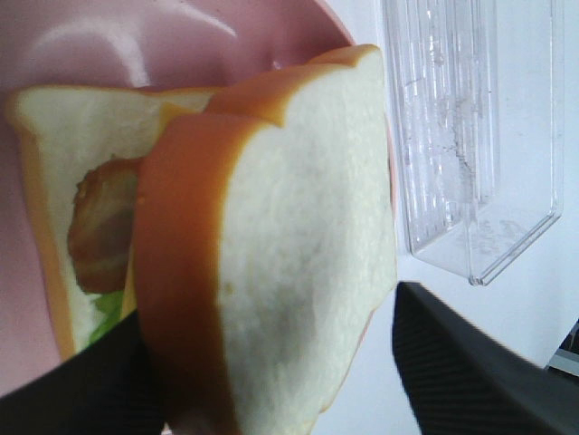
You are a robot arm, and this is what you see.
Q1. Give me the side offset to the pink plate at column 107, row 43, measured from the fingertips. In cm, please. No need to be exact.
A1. left: 6 centimeters

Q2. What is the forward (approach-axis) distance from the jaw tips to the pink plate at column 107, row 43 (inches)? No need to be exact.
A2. 2 inches

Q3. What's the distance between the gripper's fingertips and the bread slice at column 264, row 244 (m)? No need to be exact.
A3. 0.04 meters

